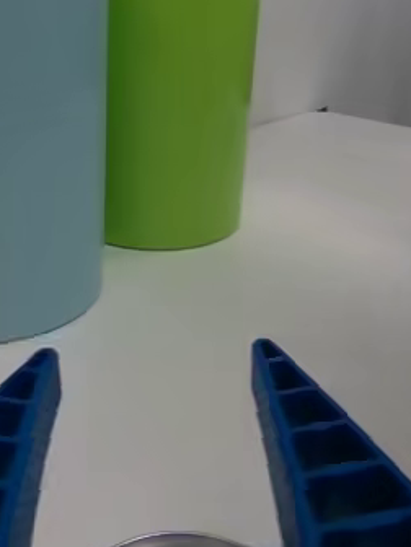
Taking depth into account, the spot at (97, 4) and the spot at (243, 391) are 9 in apart.
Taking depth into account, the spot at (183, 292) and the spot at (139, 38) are 7 in apart.
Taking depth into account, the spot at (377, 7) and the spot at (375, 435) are 35 in apart.
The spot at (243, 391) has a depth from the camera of 14 in.
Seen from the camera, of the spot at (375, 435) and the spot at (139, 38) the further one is the spot at (139, 38).
